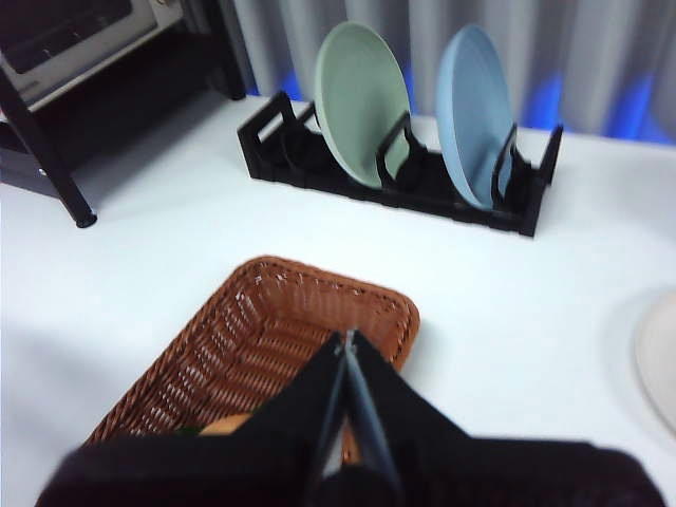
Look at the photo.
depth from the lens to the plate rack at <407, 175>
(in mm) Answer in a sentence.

The plate rack at <407, 175> has a depth from the camera of 645 mm.

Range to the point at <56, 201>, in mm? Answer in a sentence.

Along the camera's viewing axis, the point at <56, 201> is 736 mm out.

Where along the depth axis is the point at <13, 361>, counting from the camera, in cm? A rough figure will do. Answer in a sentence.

The estimated depth of the point at <13, 361> from the camera is 52 cm.

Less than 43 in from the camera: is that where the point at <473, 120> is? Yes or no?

yes

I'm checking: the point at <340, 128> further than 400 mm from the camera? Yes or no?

yes

